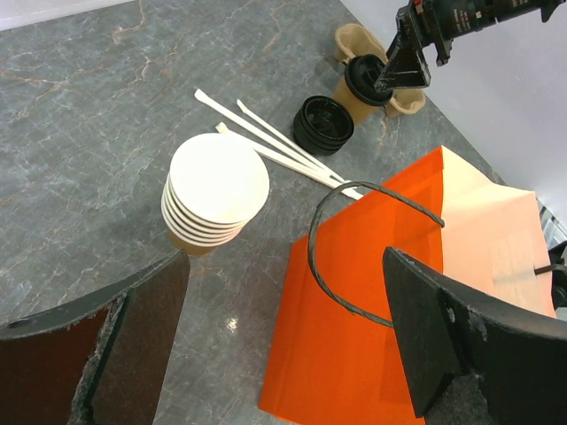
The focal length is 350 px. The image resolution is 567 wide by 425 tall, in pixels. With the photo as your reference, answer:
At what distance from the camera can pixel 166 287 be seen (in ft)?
0.401

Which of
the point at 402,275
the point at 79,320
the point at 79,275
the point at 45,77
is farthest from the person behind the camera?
the point at 45,77

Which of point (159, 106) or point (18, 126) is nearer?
point (18, 126)

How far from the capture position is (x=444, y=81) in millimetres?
746

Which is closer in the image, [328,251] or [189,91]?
[328,251]

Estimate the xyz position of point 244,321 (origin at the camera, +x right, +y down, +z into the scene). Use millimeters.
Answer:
(-54, 132, 423)

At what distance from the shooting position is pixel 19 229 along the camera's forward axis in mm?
367

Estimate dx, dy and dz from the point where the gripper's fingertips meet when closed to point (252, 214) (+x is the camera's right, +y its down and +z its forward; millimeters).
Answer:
(-30, -18, 157)

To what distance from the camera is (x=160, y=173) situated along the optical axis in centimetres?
45.3

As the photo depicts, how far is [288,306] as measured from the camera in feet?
1.382

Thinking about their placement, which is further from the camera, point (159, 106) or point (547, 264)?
point (159, 106)

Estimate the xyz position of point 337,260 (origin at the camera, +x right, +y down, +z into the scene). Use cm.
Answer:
(4.8, 4.7, 34.8)

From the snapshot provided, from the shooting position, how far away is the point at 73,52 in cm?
47.0

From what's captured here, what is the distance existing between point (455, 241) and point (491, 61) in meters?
0.509

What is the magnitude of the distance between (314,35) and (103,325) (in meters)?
0.720

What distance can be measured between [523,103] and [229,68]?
574 mm

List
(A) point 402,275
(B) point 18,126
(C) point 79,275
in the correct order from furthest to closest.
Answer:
(B) point 18,126 → (C) point 79,275 → (A) point 402,275

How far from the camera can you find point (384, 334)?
0.242 m

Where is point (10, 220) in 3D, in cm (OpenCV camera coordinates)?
(-29.8, 0.7, 36.7)

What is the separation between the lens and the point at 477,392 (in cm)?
7.5

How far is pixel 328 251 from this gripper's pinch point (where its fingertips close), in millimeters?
231

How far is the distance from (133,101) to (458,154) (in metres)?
0.624

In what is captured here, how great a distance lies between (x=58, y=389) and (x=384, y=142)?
0.643 m

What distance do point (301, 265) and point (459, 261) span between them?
0.177 metres

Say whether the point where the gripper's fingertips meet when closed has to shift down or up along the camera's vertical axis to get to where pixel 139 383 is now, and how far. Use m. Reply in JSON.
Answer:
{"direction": "down", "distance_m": 0.032}

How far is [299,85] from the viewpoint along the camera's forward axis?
615 mm

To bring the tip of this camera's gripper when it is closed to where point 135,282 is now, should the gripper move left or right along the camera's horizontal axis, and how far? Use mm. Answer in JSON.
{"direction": "left", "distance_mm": 45}
